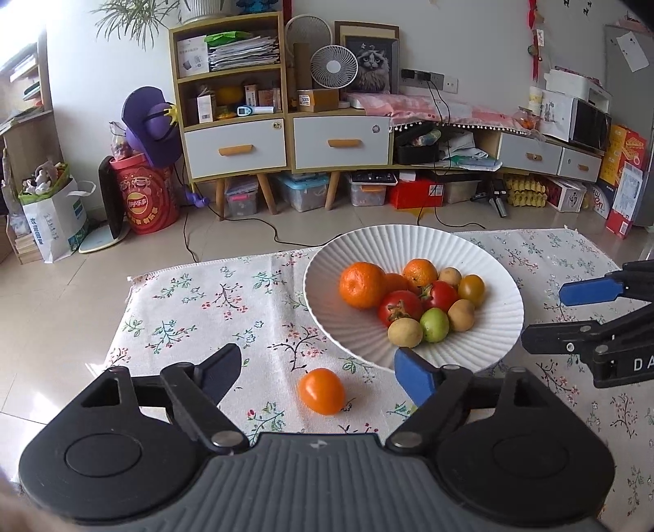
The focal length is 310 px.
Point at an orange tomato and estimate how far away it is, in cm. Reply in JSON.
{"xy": [321, 391], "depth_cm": 20.3}
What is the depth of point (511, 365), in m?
0.226
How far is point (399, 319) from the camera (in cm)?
23.1
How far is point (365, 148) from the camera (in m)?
1.032
